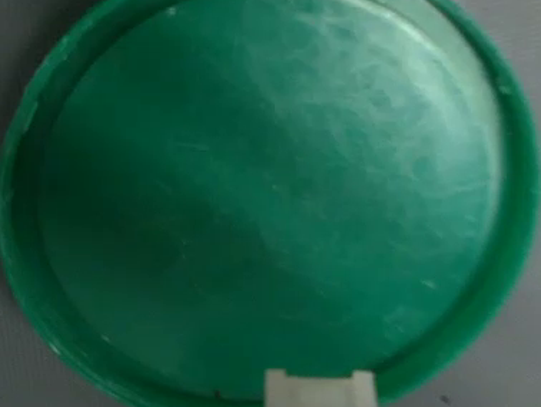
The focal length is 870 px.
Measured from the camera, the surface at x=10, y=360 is 161 millimeters away.
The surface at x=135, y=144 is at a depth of 142 millimeters.
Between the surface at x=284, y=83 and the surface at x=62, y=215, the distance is 44 millimeters.
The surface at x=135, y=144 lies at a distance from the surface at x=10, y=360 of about 50 millimeters.
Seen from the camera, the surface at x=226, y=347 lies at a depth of 162 millimeters.
